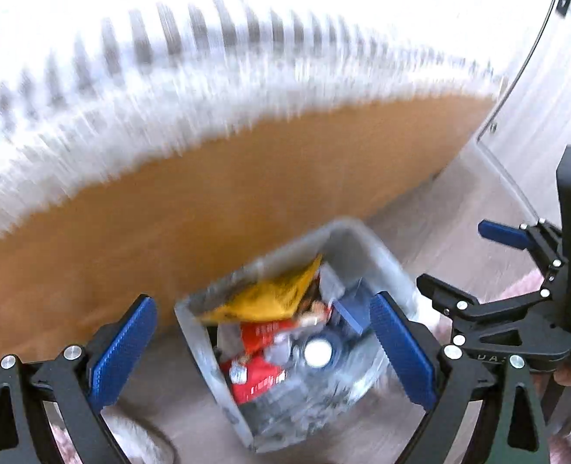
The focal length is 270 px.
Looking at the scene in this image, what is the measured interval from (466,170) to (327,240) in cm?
89.7

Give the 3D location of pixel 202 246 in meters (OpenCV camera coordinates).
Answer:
(-0.065, 0.012, 0.202)

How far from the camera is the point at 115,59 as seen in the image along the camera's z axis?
70 millimetres

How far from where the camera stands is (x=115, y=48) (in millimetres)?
68

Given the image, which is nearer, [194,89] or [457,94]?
[194,89]

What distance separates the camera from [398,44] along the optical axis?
150mm

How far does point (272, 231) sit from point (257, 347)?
0.153 m

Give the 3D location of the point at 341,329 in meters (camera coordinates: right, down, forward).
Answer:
(0.084, 0.143, 0.370)

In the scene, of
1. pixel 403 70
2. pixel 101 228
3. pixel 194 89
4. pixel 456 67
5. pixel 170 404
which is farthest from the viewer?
pixel 170 404

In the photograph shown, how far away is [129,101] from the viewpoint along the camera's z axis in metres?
0.080

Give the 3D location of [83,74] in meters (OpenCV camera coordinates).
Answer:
(-0.074, -0.059, 0.065)

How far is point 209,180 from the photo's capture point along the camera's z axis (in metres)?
0.142

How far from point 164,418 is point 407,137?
0.555 metres

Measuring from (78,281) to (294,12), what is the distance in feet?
0.673

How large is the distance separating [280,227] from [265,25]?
0.192 m

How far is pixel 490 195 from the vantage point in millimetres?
855

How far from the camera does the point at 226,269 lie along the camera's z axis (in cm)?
27.8

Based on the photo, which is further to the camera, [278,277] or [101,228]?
[278,277]

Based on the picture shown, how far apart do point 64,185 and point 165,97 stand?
0.056m

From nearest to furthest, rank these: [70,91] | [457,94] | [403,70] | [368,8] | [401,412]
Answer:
[70,91]
[368,8]
[403,70]
[457,94]
[401,412]

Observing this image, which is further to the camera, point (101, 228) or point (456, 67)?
point (456, 67)

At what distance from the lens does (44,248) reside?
95 millimetres

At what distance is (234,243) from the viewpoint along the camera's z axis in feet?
0.759
